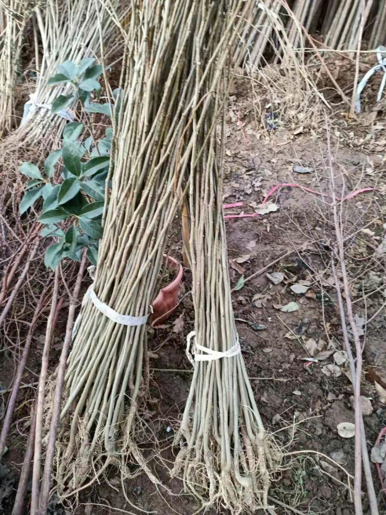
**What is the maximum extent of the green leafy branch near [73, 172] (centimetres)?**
45.7 centimetres.

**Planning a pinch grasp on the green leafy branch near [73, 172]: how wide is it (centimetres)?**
18.8 centimetres.

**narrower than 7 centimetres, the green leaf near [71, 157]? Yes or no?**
Yes.

